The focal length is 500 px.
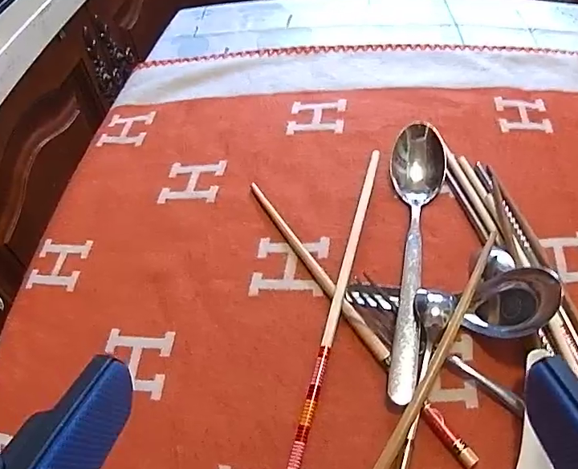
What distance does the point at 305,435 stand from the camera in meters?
0.236

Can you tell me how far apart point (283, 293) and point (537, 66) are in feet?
1.068

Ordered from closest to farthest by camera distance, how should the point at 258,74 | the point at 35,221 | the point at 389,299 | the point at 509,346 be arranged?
the point at 509,346 → the point at 389,299 → the point at 258,74 → the point at 35,221

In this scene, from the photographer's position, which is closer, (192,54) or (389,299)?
(389,299)

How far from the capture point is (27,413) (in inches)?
10.39

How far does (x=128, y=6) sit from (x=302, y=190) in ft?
1.677

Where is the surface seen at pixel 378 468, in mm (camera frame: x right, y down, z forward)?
(41, 112, 215)

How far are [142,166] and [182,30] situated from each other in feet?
0.785

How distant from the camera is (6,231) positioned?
17.19 inches

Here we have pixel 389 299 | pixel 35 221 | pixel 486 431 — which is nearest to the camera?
pixel 486 431

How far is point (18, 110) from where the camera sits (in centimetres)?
43.7

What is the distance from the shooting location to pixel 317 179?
0.353 metres

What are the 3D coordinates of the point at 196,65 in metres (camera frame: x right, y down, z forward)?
(-0.096, -0.170, 0.475)

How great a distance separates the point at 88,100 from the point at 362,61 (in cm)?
35.3

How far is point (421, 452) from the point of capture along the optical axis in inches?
8.87

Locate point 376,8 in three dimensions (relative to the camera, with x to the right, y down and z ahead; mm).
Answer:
(96, -258, 516)

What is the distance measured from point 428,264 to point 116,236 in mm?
216

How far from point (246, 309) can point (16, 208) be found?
0.308 meters

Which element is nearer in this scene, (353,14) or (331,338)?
(331,338)

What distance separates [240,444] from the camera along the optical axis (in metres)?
0.242

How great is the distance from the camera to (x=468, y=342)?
0.259m

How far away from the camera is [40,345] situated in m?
0.295

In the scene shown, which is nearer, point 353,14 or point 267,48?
point 267,48
